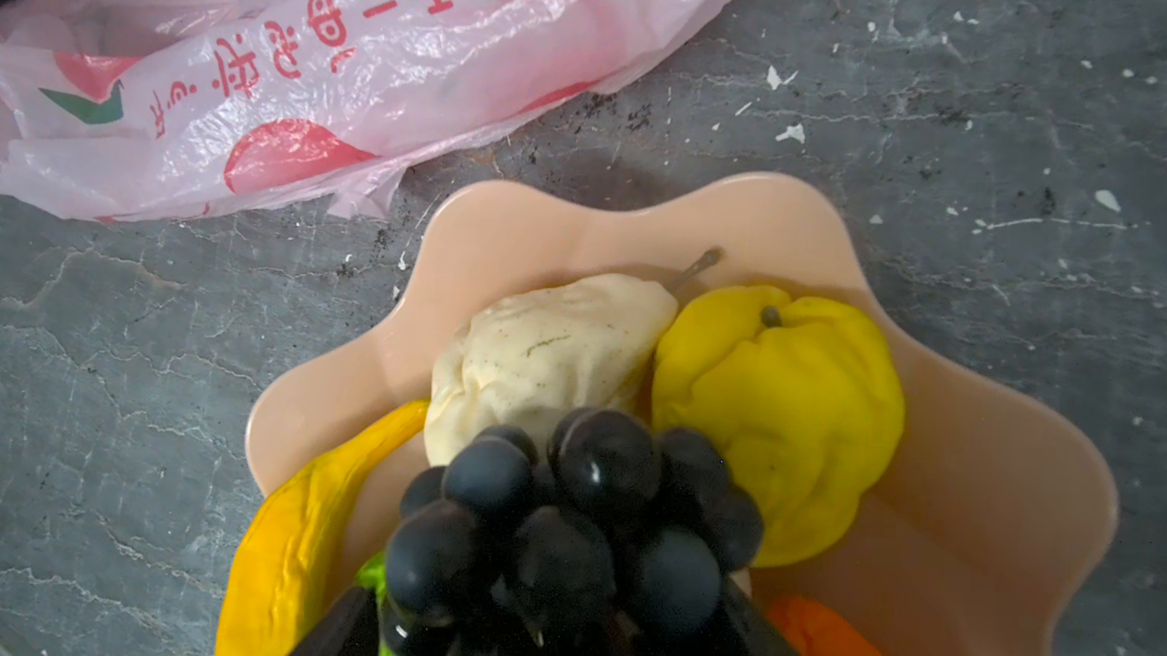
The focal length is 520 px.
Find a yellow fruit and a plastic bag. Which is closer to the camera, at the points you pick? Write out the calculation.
Yellow fruit: at (278, 598), depth: about 15.0 cm
Plastic bag: at (134, 97), depth: about 18.8 cm
Depths: 15.0 < 18.8
Answer: yellow fruit
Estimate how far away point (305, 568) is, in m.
0.16
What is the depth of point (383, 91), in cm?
15.9
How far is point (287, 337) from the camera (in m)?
0.25
